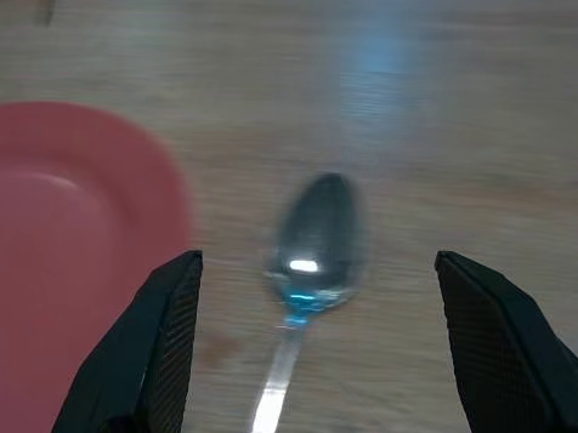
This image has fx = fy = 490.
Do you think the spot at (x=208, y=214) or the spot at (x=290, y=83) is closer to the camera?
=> That's the spot at (x=208, y=214).
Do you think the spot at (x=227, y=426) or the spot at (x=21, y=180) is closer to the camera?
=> That's the spot at (x=227, y=426).
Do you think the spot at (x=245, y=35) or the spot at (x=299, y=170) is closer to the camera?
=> That's the spot at (x=299, y=170).
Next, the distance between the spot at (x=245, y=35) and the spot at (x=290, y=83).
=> Somewhere around 62 mm.
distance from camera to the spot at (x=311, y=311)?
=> 184 mm.
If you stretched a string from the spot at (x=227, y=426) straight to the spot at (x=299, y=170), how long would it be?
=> About 119 mm, straight-line.
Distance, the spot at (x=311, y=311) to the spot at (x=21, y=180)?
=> About 148 mm.
